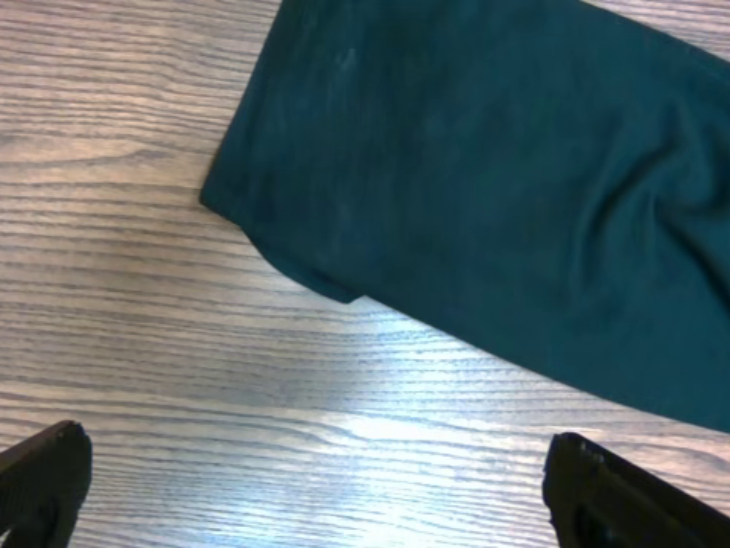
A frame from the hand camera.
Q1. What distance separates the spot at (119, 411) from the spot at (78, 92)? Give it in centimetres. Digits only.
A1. 15.9

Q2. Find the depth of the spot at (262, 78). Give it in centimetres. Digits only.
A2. 23.7

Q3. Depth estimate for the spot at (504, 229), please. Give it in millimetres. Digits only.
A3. 257

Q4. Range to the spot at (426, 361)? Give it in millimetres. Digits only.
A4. 257

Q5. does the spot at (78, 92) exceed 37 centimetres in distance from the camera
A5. no

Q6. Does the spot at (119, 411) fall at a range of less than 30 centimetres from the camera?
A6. yes

